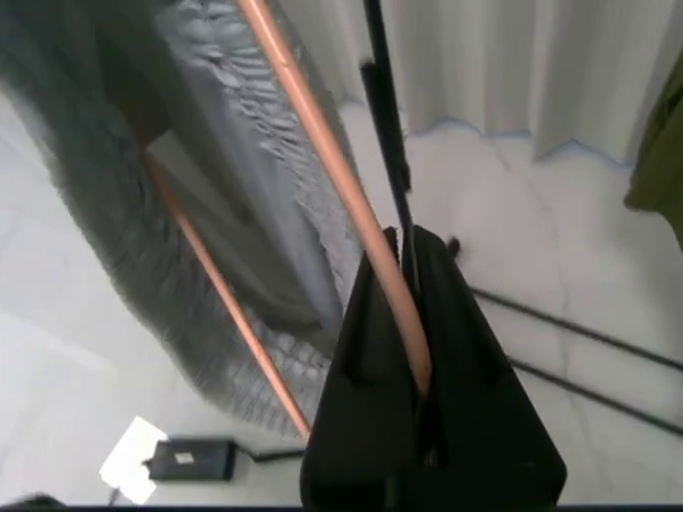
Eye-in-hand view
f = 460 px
Pixel (555,172) and pixel (641,90) differ in depth, and the closer of them is pixel (641,90).
In terms of distance to the camera, between pixel (101,309) and pixel (675,339) the larger belongs to pixel (101,309).
Measured from the camera, the farther of pixel (632,313) and pixel (490,231) is pixel (490,231).
Measured point to point, pixel (632,313) and pixel (675,339) are 10.2 centimetres apart.
The estimated depth of pixel (74,487) from the camera is 119.6 centimetres.
